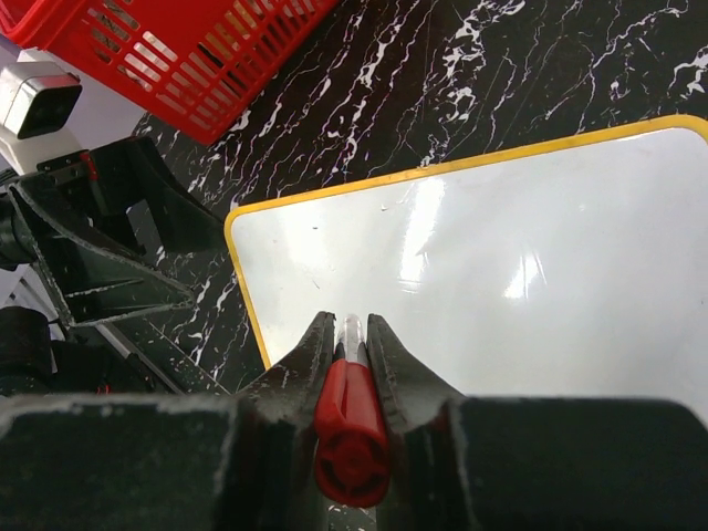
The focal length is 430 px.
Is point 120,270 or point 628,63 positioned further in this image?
point 628,63

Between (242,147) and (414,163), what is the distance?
25.1 centimetres

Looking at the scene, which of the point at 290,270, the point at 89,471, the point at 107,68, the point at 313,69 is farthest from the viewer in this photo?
the point at 313,69

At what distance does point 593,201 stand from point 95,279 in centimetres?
31.8

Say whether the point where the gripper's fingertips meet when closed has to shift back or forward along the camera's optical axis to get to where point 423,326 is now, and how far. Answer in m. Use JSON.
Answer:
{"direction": "forward", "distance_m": 0.151}

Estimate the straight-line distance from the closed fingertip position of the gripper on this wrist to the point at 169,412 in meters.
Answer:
0.116

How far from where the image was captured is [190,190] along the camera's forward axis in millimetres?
588

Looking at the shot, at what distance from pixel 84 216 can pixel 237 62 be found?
12.17 inches

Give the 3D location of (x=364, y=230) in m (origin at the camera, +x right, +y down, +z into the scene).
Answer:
(0.004, -0.028, 0.302)

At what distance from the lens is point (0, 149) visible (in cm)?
27.6

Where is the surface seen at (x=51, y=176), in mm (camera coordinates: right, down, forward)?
(-205, -63, 286)

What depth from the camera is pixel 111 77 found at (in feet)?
1.494

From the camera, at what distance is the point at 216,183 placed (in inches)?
22.43

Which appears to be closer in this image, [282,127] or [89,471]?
[89,471]

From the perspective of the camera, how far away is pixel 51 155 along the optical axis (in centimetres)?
29.8

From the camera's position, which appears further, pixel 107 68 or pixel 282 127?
pixel 282 127

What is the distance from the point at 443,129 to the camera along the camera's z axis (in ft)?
1.437

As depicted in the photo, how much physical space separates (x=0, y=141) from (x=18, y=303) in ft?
1.767

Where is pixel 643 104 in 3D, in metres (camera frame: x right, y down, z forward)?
(0.238, -0.138, 0.357)

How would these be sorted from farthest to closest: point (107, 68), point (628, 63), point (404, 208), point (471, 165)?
1. point (107, 68)
2. point (628, 63)
3. point (404, 208)
4. point (471, 165)

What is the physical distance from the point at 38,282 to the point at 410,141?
627mm

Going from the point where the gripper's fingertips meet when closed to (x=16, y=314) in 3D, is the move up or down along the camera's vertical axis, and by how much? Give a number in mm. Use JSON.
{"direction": "down", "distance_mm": 27}

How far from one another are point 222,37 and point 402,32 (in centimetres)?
21.1

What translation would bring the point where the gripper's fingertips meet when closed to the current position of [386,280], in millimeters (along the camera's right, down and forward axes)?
(22, -12, 155)

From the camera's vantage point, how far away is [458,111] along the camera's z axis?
0.437 m

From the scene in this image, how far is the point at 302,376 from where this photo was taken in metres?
0.091

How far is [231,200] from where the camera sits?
54.4 cm
